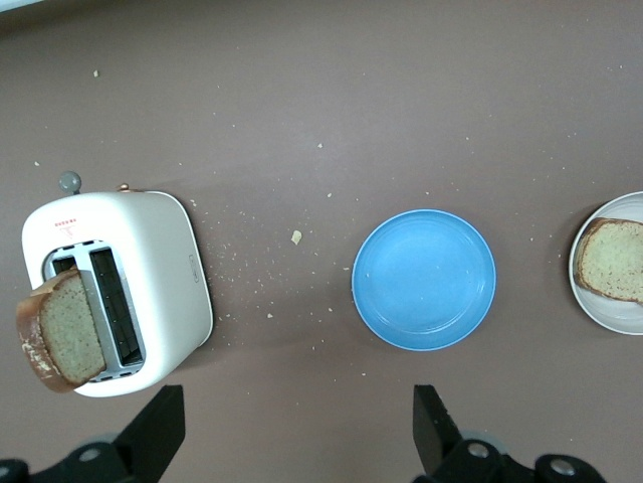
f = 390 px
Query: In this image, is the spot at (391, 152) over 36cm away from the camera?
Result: Yes
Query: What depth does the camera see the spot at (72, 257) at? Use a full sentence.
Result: From the viewpoint of this photo, the spot at (72, 257) is 41.0cm away.
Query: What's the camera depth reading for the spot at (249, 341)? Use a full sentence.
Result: The image puts the spot at (249, 341) at a depth of 57.6cm.
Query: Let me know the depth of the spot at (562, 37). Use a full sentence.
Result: Relative to the camera, the spot at (562, 37) sits at a depth of 51.9cm.
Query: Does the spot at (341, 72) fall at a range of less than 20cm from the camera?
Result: No
